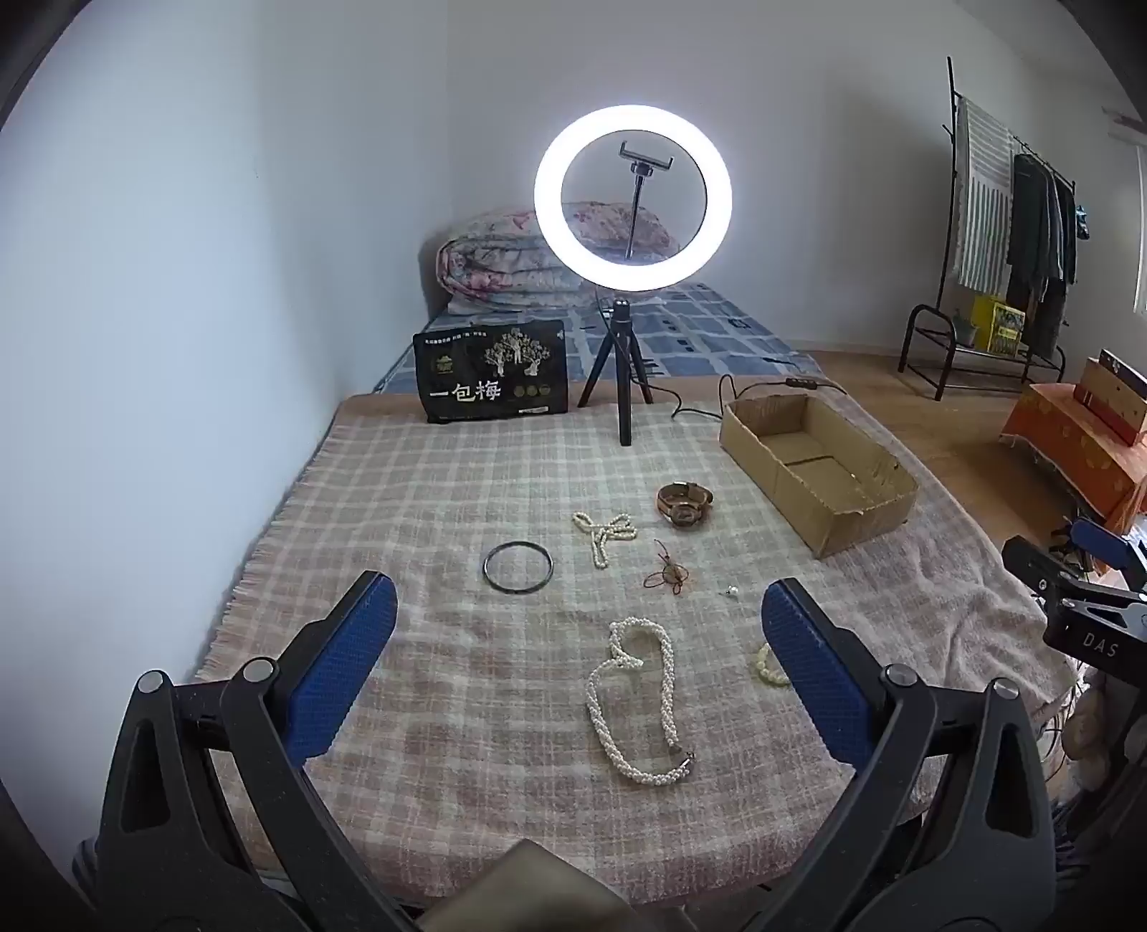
- I'd like to know the width of the brown watch at (682, 502). [millimeters]
- Approximately 62mm
- I'd like the distance from the camera to the brown watch at (682, 502). [millimeters]
- Approximately 518mm
- Which has more distance from the camera: the plaid blanket at (467, 748) or the tripod at (619, 341)?
- The tripod
